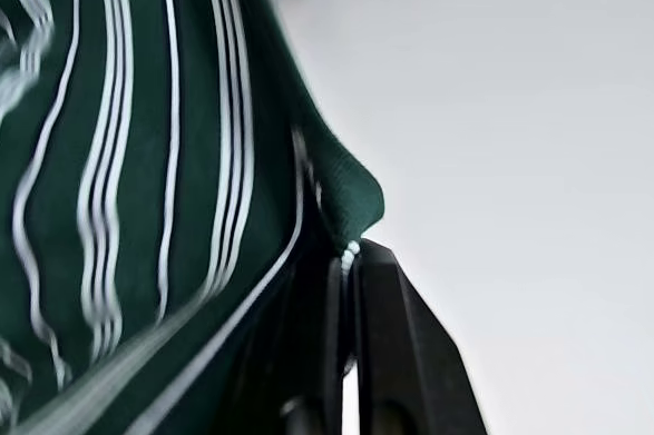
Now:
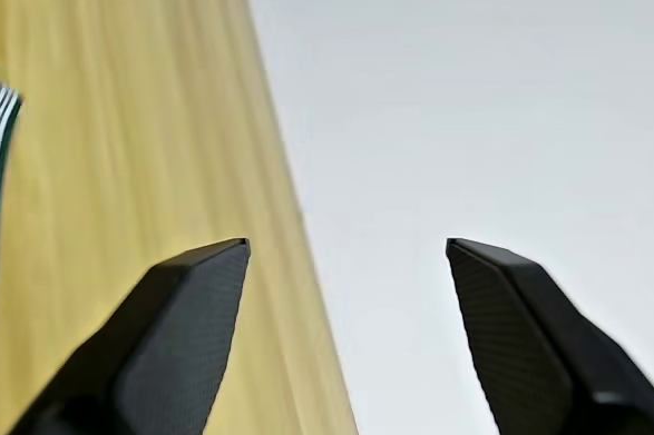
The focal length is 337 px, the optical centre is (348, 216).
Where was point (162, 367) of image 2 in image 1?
on the gripper
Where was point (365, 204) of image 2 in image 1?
hidden
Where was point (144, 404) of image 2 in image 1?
on the gripper
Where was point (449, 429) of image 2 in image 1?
out of view
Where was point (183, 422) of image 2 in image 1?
on the gripper
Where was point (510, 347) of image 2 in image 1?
on the gripper
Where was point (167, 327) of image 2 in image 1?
on the gripper
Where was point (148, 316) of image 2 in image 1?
on the gripper
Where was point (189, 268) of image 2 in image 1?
on the gripper
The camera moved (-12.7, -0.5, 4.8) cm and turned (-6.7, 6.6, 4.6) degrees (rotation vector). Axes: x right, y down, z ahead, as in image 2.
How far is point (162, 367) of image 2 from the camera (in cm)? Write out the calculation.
In image 1: it moves with the camera, so can't triangulate
Estimated depth ≈ 6.1 cm
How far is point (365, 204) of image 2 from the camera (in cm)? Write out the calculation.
In image 1: hidden, so can't triangulate
Estimated depth ≈ 69.2 cm
